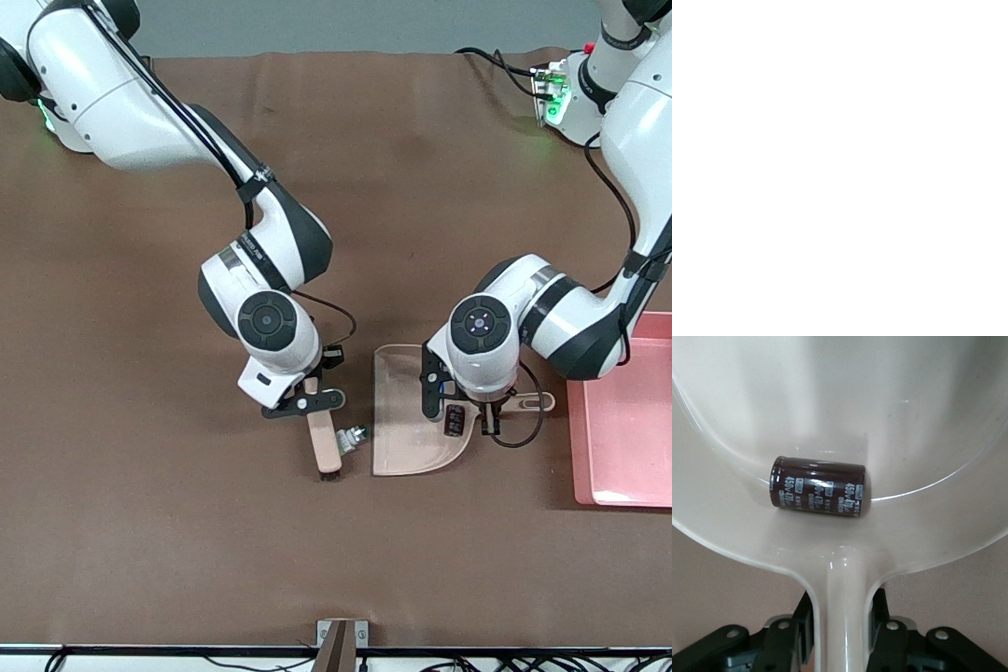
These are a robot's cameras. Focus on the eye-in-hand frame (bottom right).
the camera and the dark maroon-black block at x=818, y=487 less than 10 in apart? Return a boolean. True
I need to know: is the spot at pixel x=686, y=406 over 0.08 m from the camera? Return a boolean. True
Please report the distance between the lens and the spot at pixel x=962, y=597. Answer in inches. 8.0 in.
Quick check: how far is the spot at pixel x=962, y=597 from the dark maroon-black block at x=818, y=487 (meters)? The distance is about 0.136 m.
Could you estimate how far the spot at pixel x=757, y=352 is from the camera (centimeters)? Looks like 16.4 cm.
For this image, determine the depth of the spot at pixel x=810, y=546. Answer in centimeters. Around 15.7 cm.
